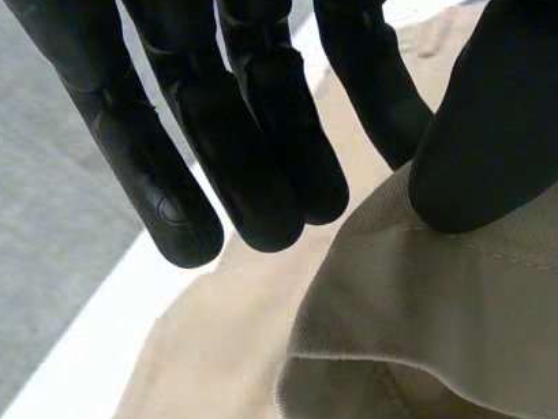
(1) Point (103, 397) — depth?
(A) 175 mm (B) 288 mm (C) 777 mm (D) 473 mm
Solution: D
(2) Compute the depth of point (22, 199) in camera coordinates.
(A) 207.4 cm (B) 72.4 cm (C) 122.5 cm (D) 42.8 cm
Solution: B
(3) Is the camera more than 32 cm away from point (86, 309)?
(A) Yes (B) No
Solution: A
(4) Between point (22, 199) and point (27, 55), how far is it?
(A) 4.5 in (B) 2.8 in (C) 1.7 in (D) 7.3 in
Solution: D
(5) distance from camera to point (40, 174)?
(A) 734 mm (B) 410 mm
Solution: A
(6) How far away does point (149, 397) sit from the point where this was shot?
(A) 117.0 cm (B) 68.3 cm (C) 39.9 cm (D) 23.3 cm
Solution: C
